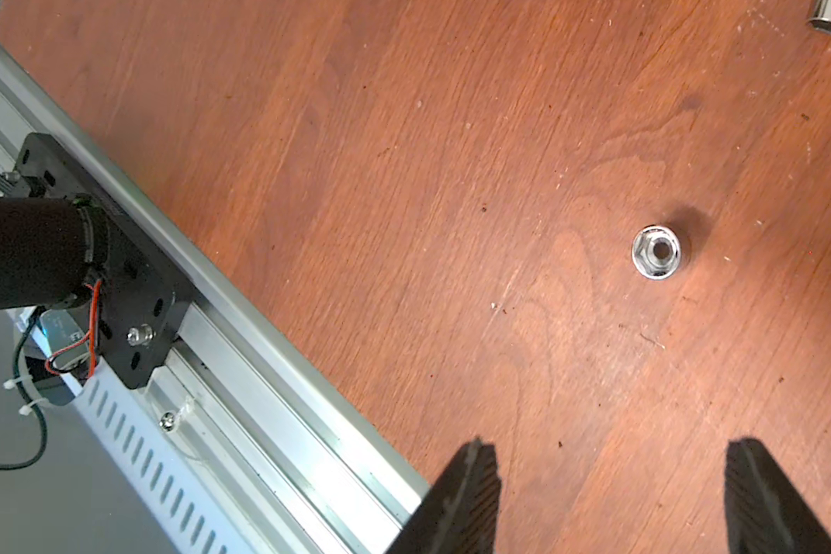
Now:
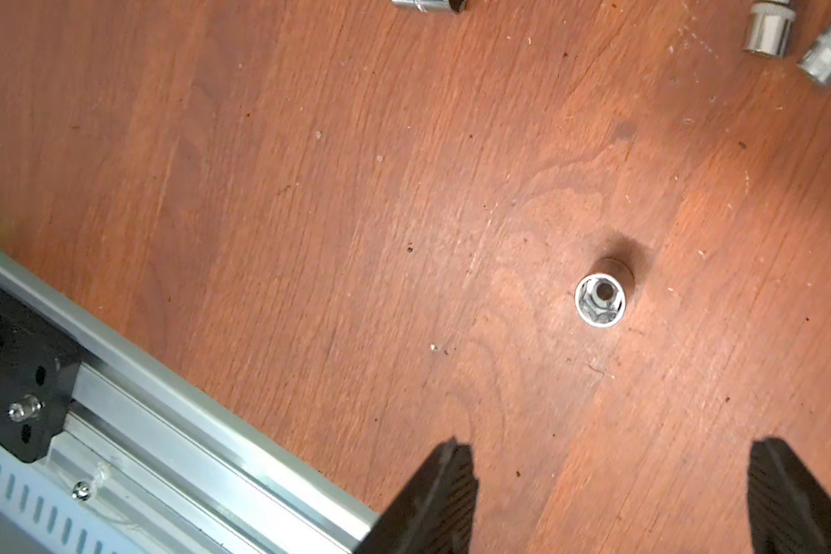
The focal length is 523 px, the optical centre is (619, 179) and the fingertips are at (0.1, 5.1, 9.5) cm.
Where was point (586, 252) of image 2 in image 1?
[646, 218]
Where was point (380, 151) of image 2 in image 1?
[469, 119]
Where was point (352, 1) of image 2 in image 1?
out of view
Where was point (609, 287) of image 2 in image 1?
[666, 245]
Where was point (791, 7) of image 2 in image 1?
out of view
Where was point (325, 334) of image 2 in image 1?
[398, 287]
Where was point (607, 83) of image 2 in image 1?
[678, 59]
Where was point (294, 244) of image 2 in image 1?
[384, 201]
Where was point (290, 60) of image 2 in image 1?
[406, 40]
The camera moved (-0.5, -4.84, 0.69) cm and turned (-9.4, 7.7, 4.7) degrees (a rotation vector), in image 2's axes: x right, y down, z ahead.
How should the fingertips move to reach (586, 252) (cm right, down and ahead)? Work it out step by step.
Same point in image 1: (646, 218)
Lens distortion: small
Corrected for the turn = (646, 218) rotated by (9.4, -7.7, -4.7) degrees = (575, 133)
Shift in y = 133 − 252 = -119 px
Pixels from centre = 133 − 179 = -46 px
Depth = (focal length × move down − pixels from centre × move ahead) ÷ shift = (523 × (-4.84) − (-46) × 0.69) ÷ (-119) = (-2531.32 − (-31.74)) ÷ (-119) = -2499.58 ÷ (-119) = 21.0 cm
Right of the camera ≈ -1.3 cm
Down from the camera ≈ 2.7 cm
Offset = (right, down, depth) − fingertips = (-1.3, 2.7, 21.0) − (0.1, 5.1, 9.5) = (-1.4, -2.4, 11.5) cm
Between the fingers? no
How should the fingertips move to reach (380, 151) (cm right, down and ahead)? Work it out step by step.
Same point in image 1: (469, 119)
Lens distortion: small
Corrected for the turn = (469, 119) rotated by (9.4, -7.7, -4.7) degrees = (374, 41)
Shift in y = 41 − 151 = -110 px
Pixels from centre = 41 − 179 = -138 px
Depth = (focal length × move down − pixels from centre × move ahead) ÷ shift = (523 × (-4.84) − (-138) × 0.69) ÷ (-110) = (-2531.32 − (-95.22)) ÷ (-110) = -2436.1 ÷ (-110) = 22.1 cm
Right of the camera = (x − centre x) × depth ÷ focal length = (380 − 619) × 22.1 ÷ 523 = -10.1 cm
Down from the camera = (y − centre y) × depth ÷ focal length = (151 − 179) × 22.1 ÷ 523 = -1.2 cm
Offset = (right, down, depth) − fingertips = (-10.1, -1.2, 22.1) − (0.1, 5.1, 9.5) = (-10.2, -6.3, 12.6) cm
Between the fingers? no
